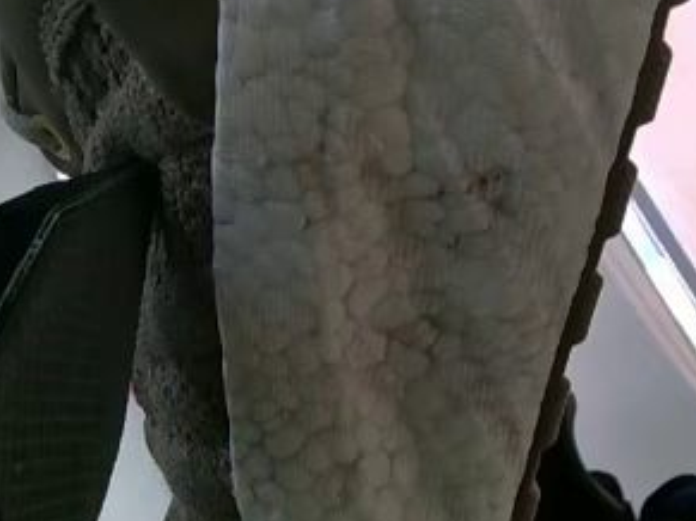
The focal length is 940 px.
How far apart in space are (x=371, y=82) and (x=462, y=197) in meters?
0.01

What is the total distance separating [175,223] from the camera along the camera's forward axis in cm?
9.8

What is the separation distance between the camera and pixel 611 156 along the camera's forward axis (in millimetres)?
94

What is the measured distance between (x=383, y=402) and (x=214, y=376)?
0.060 ft

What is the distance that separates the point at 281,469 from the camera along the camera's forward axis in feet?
0.31

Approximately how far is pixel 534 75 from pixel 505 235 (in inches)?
0.68

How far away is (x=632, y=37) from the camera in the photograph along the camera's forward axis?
3.45 inches

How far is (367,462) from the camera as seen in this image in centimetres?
10.1

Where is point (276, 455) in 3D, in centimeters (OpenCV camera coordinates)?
(-0.7, 1.9, 9.4)

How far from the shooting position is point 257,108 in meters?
0.09

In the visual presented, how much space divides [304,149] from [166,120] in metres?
0.02

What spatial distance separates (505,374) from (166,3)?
5.3 centimetres

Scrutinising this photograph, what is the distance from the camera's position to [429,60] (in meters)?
0.08

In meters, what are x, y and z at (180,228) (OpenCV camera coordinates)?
(-0.017, -0.004, 0.098)

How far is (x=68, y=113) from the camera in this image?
0.373 feet

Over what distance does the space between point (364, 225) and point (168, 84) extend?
0.03 m

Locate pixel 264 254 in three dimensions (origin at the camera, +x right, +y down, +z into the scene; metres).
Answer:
(-0.008, -0.001, 0.087)

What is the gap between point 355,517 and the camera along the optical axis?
102mm
